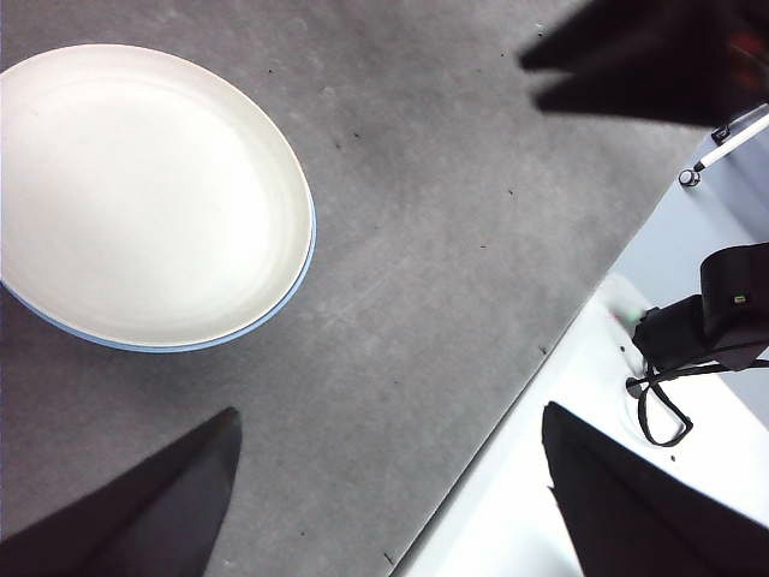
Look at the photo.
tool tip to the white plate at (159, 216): 24.6 cm
